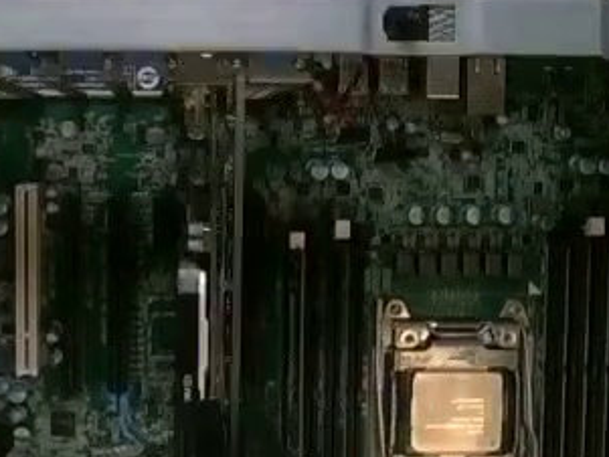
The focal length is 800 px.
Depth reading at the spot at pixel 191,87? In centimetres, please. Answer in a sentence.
I'd estimate 29.4cm.
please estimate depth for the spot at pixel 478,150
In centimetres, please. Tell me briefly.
Roughly 38.7cm.
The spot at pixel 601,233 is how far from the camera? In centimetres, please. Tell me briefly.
Close to 38.2cm.
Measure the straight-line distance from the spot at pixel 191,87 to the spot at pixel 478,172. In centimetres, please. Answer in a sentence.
My estimate is 15.5cm.
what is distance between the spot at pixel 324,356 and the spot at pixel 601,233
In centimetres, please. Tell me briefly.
Straight line: 13.5cm.
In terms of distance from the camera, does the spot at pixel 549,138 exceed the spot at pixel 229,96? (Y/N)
Y
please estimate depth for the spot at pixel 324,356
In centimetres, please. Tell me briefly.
38.0cm, roughly.
